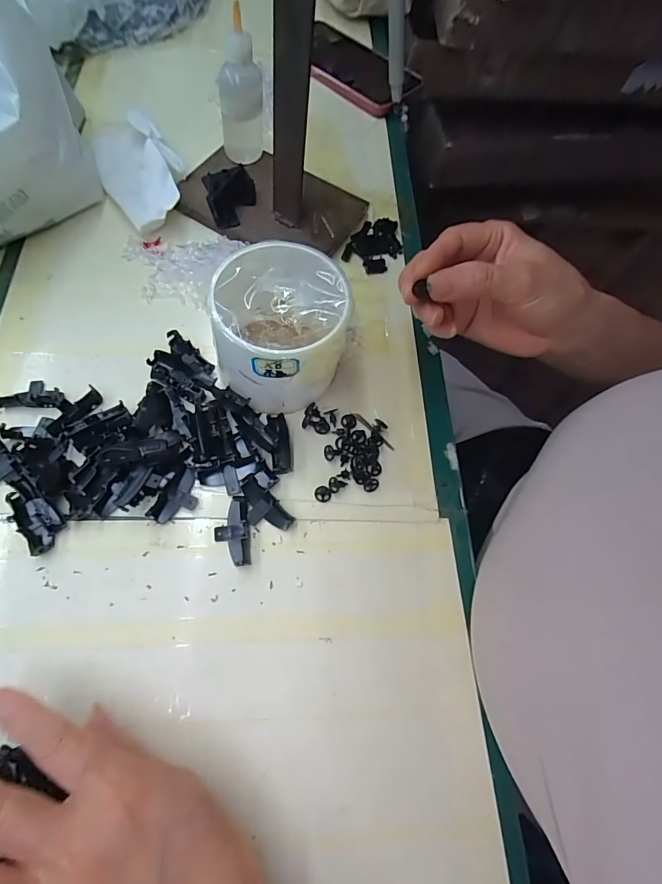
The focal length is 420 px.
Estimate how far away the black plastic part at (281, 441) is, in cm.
28.9
